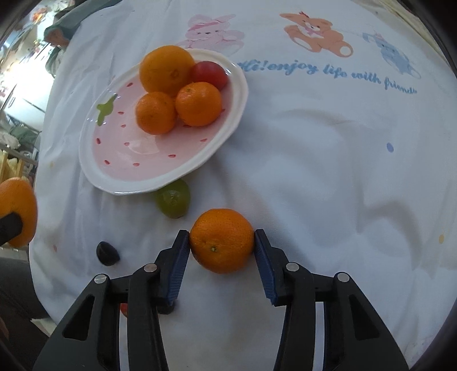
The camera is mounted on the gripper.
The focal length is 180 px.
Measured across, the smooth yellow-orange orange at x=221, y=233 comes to 4.2 cm.
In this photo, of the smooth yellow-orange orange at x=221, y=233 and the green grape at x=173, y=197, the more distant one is the green grape.
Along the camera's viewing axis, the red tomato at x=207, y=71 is 14.3 cm out.
